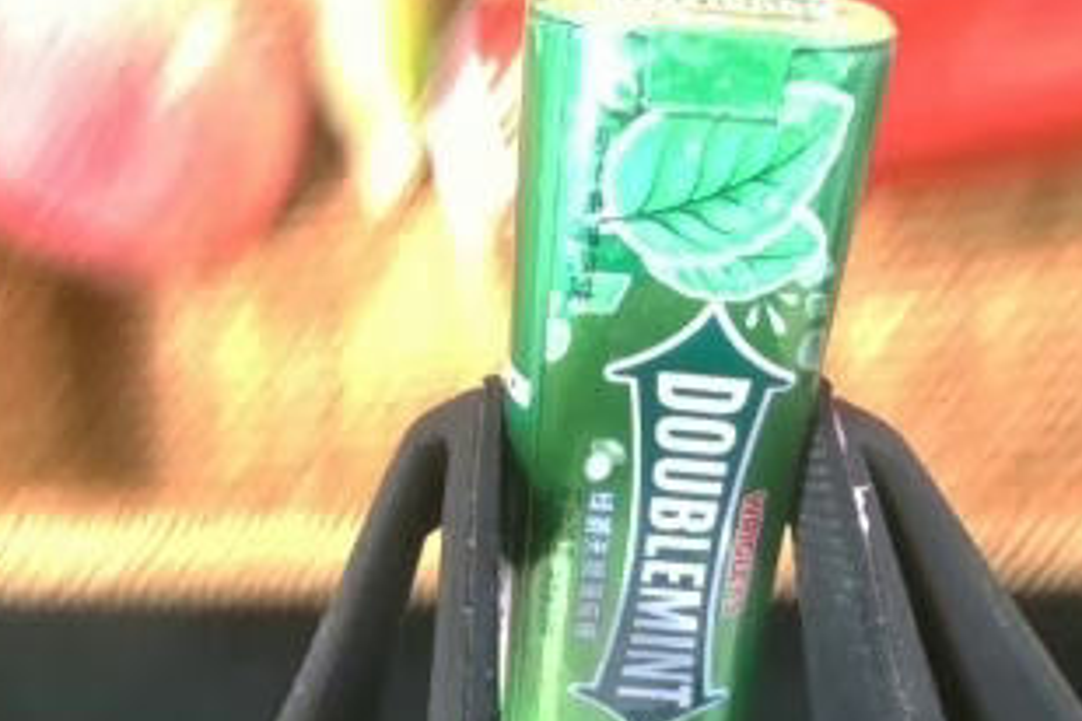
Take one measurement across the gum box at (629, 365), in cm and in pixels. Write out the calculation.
Actual size ~ 3.0 cm
Edge pixels: (512, 354), (822, 384)
Apparent size = sqrt((822 - 512)**2 + (384 - 354)**2) = 311 px
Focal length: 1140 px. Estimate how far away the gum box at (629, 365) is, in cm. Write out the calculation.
Distance = focal length * actual size / apparent size = 1140 * 3.0 / 311 = 11.0 cm
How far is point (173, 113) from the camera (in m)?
0.215
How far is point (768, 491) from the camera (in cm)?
11.5
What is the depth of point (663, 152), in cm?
9.5
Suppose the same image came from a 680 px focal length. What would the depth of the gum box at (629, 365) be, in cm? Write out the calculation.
Distance = focal length * actual size / apparent size = 680 * 3.0 / 311 = 6.6 cm
